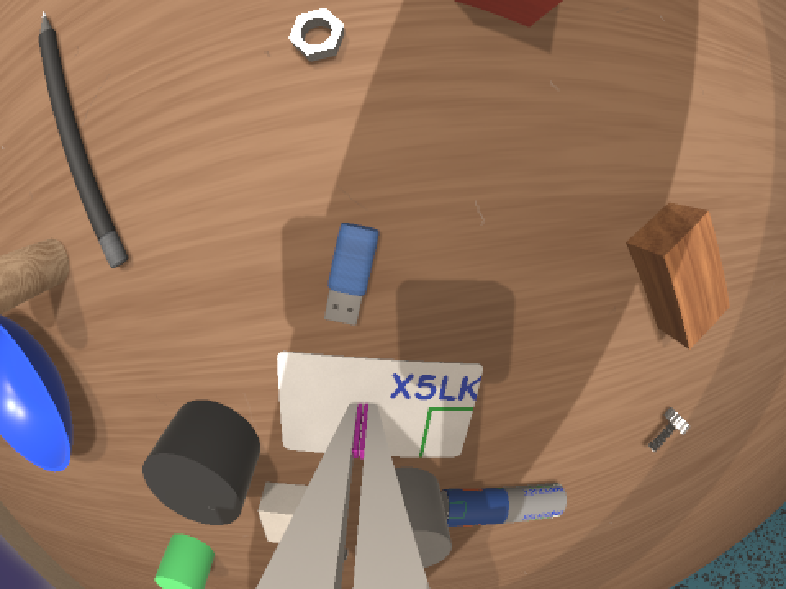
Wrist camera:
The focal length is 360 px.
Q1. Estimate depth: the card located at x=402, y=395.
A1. 0.150 meters

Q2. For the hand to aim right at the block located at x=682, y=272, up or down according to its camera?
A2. up

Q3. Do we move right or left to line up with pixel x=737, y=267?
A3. right

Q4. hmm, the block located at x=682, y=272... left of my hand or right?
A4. right

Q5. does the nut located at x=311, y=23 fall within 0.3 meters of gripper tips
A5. yes

